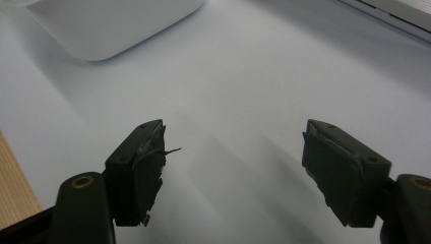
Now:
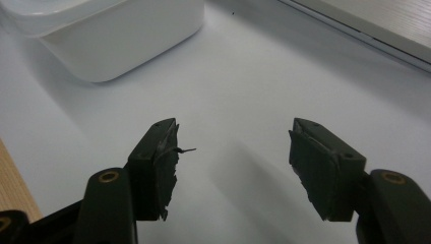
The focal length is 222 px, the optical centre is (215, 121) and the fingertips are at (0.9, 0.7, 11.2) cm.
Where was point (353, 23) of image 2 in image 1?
out of view
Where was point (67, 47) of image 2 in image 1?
[58, 19]
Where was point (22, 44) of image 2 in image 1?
[16, 19]
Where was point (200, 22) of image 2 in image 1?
[202, 0]
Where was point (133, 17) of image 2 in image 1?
out of view
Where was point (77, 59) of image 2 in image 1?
[70, 34]
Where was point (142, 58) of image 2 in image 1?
[139, 36]
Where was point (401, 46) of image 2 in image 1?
[421, 23]
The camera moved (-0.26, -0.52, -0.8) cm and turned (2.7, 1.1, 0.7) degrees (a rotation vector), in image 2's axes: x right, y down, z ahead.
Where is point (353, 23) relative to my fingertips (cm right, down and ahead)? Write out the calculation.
Same point in image 1: out of view, so can't triangulate
Depth ≈ 17.1 cm
Right of the camera ≈ 10.8 cm
Down from the camera ≈ -7.6 cm
From the fingertips = (right, down, depth) − fingertips = (10.8, -7.6, 17.1) − (0.9, 0.7, 11.2) = (9.9, -8.3, 5.9) cm
If I closed now, would that point be between the fingertips? no
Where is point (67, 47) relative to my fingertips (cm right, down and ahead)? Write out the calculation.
Same point in image 1: (58, 19)
Lens distortion: small
Without the rotation = (58, 19) rotated by (-2.7, -1.1, -0.7) degrees = (54, 32)
Shift in y = 32 − 47 = -15 px
Pixels from centre = 32 − 121 = -89 px
Depth = (focal length × move down − pixels from centre × move ahead) ÷ shift = (222 × (-0.52) − (-89) × (-0.8)) ÷ (-15) = (-115.44 − 71.2) ÷ (-15) = -186.64 ÷ (-15) = 12.4 cm
Right of the camera = (x − centre x) × depth ÷ focal length = (67 − 215) × 12.4 ÷ 222 = -8.3 cm
Down from the camera = (y − centre y) × depth ÷ focal length = (47 − 121) × 12.4 ÷ 222 = -4.1 cm
From the fingertips = (right, down, depth) − fingertips = (-8.3, -4.1, 12.4) − (0.9, 0.7, 11.2) = (-9.2, -4.8, 1.2) cm
If I closed now, would that point be between the fingertips? no
